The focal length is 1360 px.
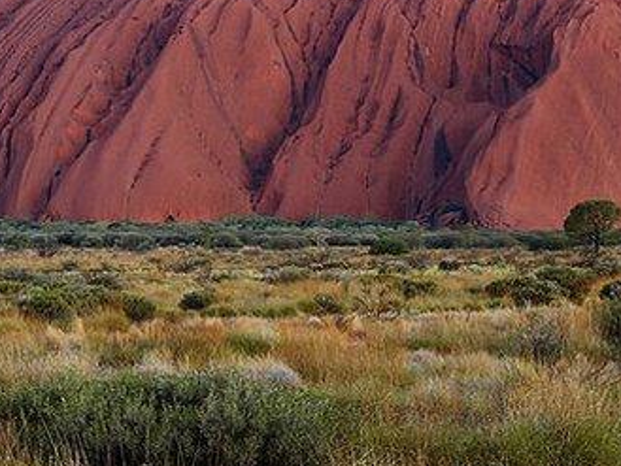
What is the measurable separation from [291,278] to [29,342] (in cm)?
1711

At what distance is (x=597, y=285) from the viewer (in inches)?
1079

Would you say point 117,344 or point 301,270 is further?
point 301,270

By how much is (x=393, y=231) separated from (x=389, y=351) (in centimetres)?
5979

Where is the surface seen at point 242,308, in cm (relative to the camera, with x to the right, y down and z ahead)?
(-114, 127, 2264)

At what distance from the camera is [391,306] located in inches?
921

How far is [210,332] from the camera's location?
16.1 m

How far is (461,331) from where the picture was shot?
16.7 m

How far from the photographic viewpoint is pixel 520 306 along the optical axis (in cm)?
2340

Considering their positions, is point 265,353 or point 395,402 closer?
point 395,402

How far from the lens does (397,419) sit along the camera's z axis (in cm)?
938

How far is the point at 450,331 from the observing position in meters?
16.9

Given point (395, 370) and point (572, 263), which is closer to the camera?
point (395, 370)

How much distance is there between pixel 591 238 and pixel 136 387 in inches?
2020

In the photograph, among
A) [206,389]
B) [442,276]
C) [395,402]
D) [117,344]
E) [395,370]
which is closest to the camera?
[206,389]

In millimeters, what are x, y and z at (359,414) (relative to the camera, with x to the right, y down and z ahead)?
(334, 1240, 9270)

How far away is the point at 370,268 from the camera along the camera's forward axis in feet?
124

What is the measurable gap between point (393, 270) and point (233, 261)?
1019cm

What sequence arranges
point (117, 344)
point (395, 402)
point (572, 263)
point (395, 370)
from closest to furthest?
point (395, 402) < point (395, 370) < point (117, 344) < point (572, 263)

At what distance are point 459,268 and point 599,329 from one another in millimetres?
22904

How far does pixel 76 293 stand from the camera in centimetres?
2348

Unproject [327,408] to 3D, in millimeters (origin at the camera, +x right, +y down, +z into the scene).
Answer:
(108, 1131, 8719)

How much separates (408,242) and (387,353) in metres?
47.8
